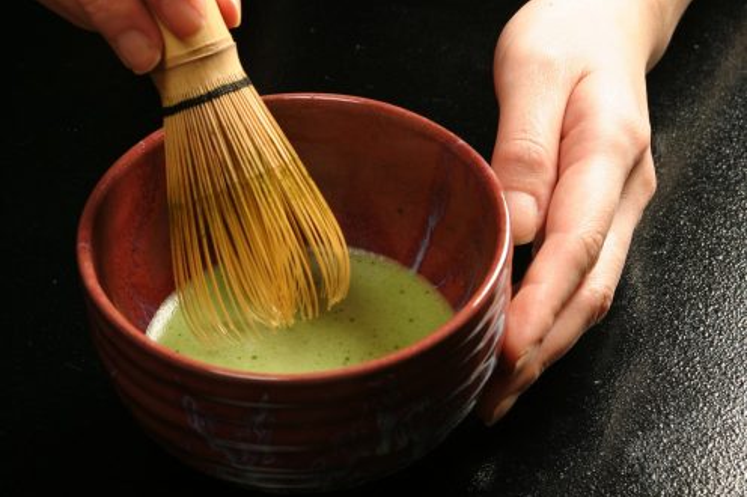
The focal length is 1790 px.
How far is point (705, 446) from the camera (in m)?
0.561
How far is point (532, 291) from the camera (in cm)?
57.2
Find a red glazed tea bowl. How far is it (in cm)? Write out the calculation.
Pixel: (330, 407)
Edge pixels: (116, 389), (505, 220)
Size in pixels = sqrt((505 - 116)**2 + (389 - 220)**2) = 424 px
Real size ~ 12.2 cm
Distance = focal length * real size / size in pixels = 1790 * 12.2 / 424 = 51.5 cm
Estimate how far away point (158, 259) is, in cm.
60.6
